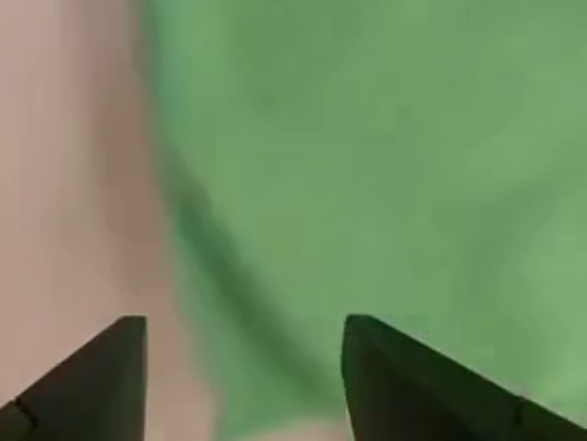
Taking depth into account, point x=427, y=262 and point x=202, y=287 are 2.3 inches apart.
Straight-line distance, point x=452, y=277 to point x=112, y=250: 3.4 inches.
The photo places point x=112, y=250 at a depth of 6.7 inches.
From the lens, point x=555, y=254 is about 7.0 inches away.
